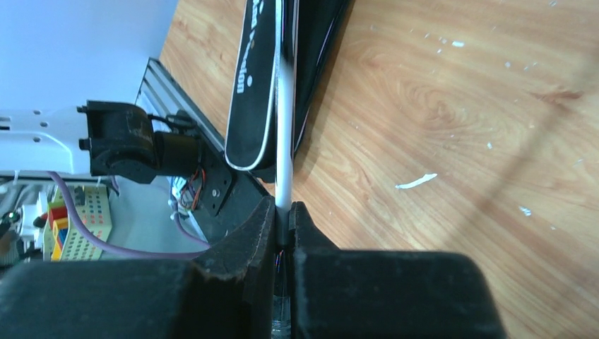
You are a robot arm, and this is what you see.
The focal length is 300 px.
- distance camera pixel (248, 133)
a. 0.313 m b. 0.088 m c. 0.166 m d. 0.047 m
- a. 0.313 m
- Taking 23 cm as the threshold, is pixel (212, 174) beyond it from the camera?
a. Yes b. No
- a. Yes
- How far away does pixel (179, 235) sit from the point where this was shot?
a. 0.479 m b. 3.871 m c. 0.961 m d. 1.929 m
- a. 0.479 m
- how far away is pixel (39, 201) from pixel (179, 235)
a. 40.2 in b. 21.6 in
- a. 40.2 in
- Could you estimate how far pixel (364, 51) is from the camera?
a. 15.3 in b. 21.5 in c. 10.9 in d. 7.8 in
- c. 10.9 in
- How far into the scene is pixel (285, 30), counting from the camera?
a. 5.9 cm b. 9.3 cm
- b. 9.3 cm
